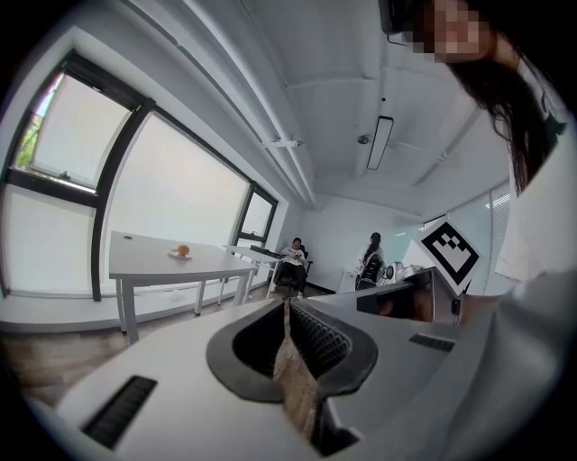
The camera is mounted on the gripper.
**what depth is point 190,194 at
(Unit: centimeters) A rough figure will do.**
Measured from the camera, point 190,194 is 128 centimeters away.

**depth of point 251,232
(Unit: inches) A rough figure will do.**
From the viewpoint of this photo, point 251,232 is 96 inches away.

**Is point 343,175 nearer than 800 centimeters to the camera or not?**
yes

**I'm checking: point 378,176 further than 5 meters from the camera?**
no

